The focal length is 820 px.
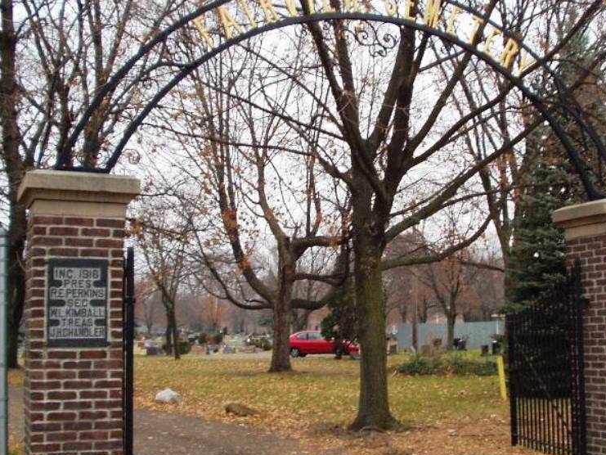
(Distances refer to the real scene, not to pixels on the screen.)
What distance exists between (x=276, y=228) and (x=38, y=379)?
1857 cm

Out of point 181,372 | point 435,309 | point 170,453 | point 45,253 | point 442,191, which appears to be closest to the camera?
point 45,253

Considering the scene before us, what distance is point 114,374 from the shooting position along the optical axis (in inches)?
253

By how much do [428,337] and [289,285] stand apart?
83.3 ft

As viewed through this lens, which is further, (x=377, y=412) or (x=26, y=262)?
(x=377, y=412)

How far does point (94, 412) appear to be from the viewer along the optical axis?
20.8 ft

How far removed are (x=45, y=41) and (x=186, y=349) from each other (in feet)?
133

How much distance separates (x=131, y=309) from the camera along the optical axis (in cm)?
677

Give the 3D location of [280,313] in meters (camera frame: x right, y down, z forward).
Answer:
(-0.73, 2.85, 27.50)

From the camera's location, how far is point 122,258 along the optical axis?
664 cm

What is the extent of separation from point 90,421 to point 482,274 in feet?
186

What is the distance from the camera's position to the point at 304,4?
1084 centimetres

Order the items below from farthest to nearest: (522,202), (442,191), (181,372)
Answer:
(181,372) → (522,202) → (442,191)

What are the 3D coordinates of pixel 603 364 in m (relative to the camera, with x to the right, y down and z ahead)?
(3.02, 1.38, 8.17)

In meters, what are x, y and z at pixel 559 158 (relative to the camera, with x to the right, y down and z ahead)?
(5.43, -1.46, 17.21)

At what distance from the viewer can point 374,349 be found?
1298cm

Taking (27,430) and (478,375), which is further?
(478,375)

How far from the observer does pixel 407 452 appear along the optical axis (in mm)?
11093

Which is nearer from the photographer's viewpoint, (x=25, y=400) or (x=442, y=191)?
(x=25, y=400)

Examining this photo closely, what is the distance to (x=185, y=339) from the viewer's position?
224 ft

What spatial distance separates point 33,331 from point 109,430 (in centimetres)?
95

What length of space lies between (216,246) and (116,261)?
1512 centimetres

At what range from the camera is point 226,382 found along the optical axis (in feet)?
76.9
